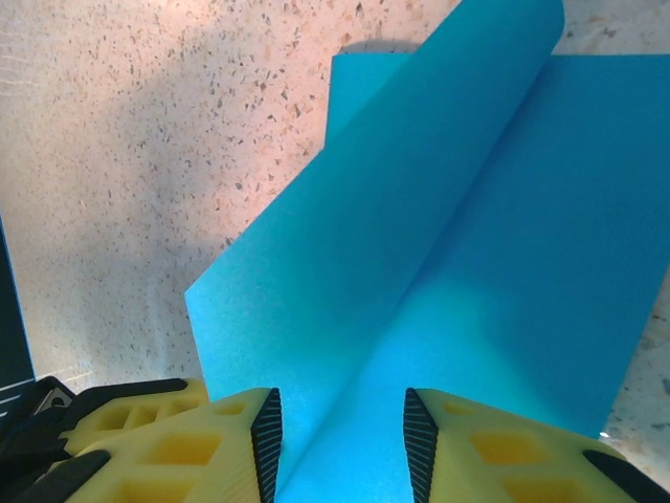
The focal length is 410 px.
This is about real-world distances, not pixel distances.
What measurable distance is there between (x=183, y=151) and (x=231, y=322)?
123mm

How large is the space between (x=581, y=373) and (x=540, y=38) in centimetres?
7.3

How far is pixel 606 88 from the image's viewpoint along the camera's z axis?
0.265 ft

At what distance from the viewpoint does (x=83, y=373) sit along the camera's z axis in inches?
15.10

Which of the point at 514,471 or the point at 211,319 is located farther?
the point at 211,319

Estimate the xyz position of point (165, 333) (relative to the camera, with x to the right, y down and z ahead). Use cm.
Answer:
(-10.1, 4.6, 24.2)

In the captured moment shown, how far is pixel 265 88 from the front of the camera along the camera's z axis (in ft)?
0.49

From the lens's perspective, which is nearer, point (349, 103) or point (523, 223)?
point (523, 223)

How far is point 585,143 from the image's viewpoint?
0.09 metres

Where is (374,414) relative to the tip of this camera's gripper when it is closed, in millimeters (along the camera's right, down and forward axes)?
(11, 17, 40)

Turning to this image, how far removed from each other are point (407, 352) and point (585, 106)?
77 millimetres

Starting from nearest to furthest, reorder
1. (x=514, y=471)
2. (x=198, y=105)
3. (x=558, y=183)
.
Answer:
(x=514, y=471)
(x=558, y=183)
(x=198, y=105)

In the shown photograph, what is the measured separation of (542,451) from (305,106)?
11.7 cm

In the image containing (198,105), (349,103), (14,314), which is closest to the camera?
(349,103)

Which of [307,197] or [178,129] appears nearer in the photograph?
[307,197]

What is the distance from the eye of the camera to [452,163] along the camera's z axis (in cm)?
9.5

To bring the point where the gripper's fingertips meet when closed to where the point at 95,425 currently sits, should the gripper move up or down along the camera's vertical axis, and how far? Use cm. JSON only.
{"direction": "down", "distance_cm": 2.1}

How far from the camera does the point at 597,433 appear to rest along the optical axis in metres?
0.09

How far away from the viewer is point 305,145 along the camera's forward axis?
140mm

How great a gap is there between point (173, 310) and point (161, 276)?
0.02 metres

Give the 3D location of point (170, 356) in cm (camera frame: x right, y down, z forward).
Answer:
(-9.9, 6.0, 24.3)

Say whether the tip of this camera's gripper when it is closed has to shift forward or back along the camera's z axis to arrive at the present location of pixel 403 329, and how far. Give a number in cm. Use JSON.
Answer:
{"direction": "forward", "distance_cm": 2.8}

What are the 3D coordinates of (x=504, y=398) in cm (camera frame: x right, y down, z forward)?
(4.3, 3.7, 10.4)

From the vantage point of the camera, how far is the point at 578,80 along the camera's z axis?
0.08 meters

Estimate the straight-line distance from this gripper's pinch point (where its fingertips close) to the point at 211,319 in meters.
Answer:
0.04

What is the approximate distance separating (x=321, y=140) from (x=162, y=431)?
0.10m

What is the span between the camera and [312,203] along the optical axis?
9.5cm
